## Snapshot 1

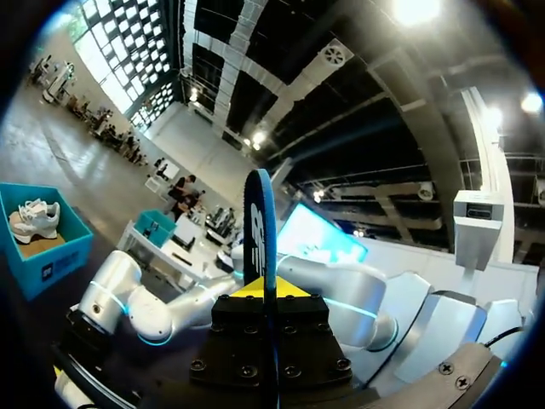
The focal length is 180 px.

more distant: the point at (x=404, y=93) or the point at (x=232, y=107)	the point at (x=232, y=107)
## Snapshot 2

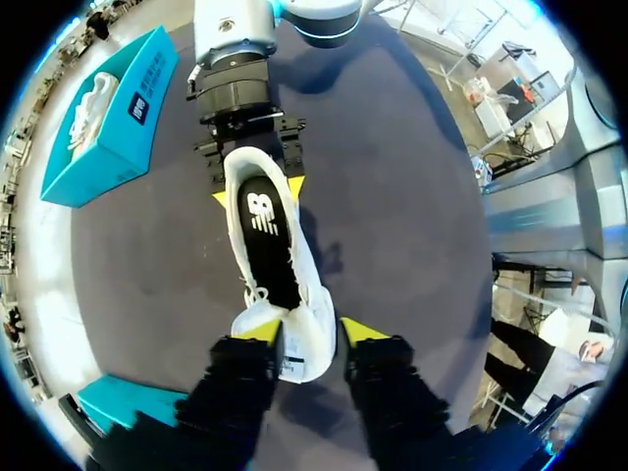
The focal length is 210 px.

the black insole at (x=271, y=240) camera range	25 centimeters
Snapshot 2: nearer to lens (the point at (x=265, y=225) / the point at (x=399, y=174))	the point at (x=265, y=225)
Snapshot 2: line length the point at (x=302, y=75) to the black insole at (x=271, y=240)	33 centimeters
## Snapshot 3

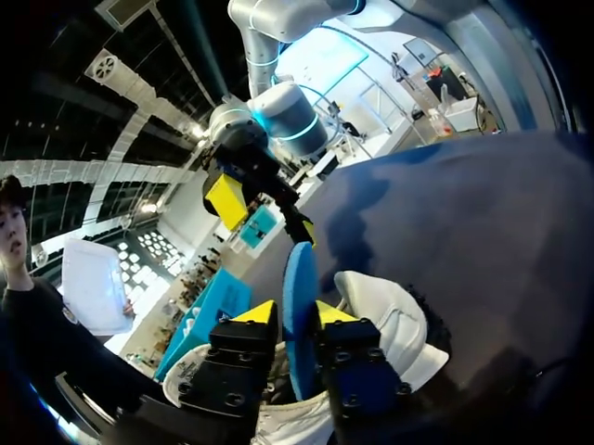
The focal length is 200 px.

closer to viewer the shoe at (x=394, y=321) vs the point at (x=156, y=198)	the shoe at (x=394, y=321)
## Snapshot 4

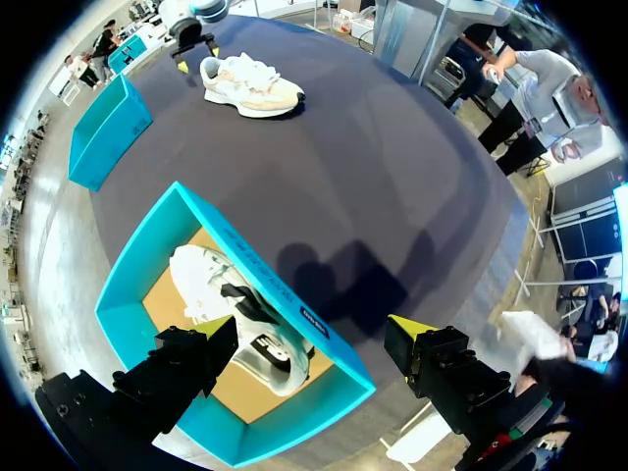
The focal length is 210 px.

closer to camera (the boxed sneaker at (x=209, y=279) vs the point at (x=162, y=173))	the boxed sneaker at (x=209, y=279)
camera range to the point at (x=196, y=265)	28 centimeters
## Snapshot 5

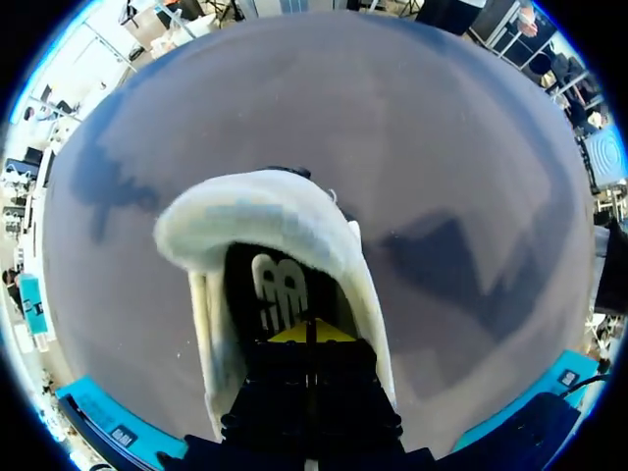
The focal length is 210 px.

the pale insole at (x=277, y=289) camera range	11 centimeters
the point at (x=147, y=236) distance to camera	16 centimeters
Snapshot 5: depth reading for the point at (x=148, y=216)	16 centimeters
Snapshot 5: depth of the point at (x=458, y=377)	14 centimeters
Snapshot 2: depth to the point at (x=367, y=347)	8 centimeters
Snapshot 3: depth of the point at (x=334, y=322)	8 centimeters
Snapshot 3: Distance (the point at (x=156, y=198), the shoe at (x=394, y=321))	911 centimeters
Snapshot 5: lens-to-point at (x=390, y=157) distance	15 centimeters
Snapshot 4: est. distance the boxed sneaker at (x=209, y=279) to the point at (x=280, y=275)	12 centimeters
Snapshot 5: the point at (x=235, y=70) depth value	16 centimeters
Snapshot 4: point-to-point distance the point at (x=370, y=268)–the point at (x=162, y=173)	50 centimeters
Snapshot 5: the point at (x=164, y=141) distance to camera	16 centimeters
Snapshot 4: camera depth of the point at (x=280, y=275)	35 centimeters
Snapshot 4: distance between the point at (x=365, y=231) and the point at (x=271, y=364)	28 centimeters
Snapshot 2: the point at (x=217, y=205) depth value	28 centimeters
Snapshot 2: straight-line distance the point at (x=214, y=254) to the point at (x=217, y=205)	7 centimeters
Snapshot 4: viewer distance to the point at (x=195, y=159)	38 centimeters
